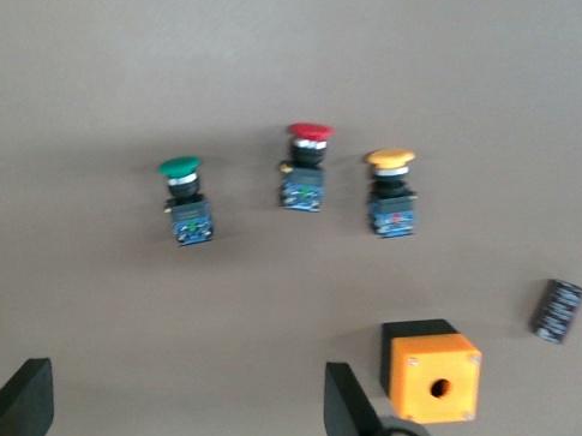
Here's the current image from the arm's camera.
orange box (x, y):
(431,369)
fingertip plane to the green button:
11 in
